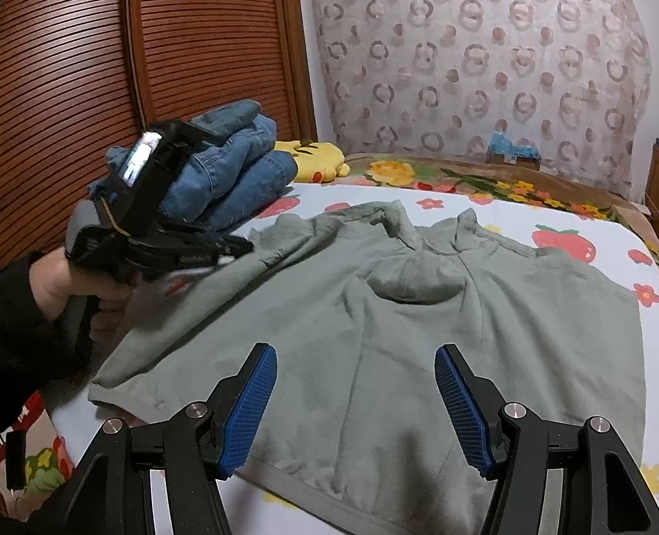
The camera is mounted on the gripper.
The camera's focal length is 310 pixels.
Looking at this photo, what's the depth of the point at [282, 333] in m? I'd say 0.218 meters.
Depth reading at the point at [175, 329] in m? It's about 0.222 meters away.
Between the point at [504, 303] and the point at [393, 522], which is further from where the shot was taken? The point at [504, 303], I'd say.
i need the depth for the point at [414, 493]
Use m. The point at [414, 493] sits about 0.109 meters away.
